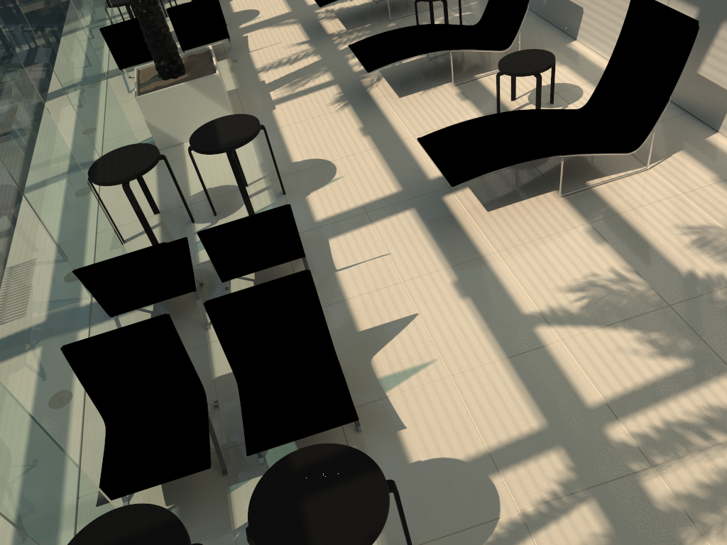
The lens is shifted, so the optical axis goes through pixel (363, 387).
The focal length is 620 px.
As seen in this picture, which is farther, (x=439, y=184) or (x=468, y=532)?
(x=439, y=184)

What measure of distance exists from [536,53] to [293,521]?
5.62 meters

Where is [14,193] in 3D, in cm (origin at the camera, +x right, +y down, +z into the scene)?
(-268, -149, 476)

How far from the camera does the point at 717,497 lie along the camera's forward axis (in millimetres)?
3386

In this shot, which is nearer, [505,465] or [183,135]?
[505,465]

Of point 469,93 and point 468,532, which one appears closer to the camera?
point 468,532

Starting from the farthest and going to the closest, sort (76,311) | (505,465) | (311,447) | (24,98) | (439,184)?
(439,184)
(76,311)
(24,98)
(505,465)
(311,447)

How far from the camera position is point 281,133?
7.24 m

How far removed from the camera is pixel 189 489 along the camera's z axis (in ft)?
13.3

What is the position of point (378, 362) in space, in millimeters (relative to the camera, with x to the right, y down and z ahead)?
(106, -185, 4522)

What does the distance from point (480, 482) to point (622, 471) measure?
0.81 meters

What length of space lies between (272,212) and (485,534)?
2.72 metres

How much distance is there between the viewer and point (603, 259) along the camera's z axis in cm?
482

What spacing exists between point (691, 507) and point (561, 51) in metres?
6.13

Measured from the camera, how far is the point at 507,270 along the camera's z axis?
4932mm

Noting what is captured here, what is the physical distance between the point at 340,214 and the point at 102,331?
2405mm

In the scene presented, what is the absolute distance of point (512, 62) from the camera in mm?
6217

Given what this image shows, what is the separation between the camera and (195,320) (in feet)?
17.1

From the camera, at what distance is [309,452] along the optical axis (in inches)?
123

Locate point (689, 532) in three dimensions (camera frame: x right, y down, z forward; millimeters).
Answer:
(1733, 770, 3287)

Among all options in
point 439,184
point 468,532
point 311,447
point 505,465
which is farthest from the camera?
point 439,184

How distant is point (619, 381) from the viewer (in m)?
4.02

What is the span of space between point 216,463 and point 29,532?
1.17 metres
